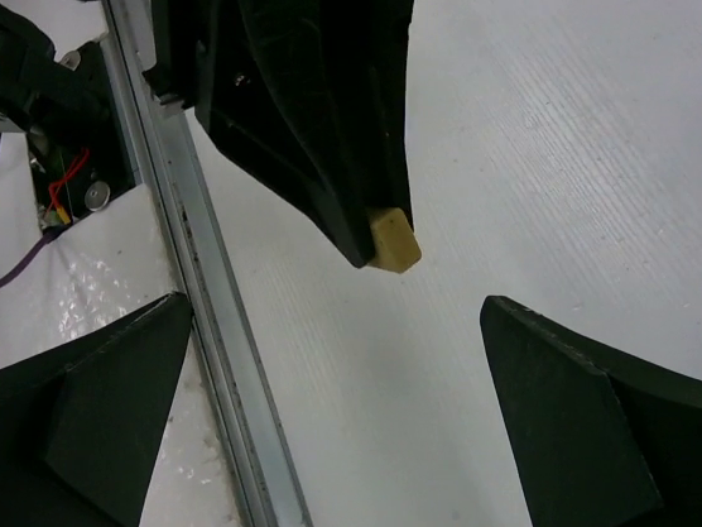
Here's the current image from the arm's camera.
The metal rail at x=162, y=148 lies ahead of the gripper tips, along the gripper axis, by eleven inches.
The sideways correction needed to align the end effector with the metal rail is six inches left.
